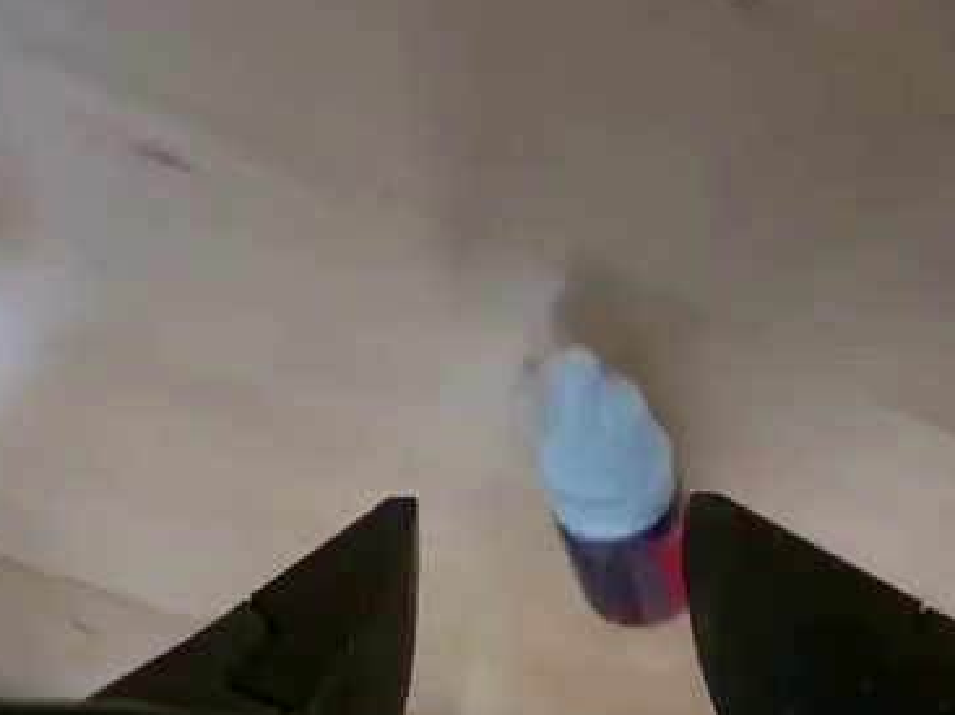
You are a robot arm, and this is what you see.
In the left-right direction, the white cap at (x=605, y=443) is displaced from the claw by 1 centimetre right.
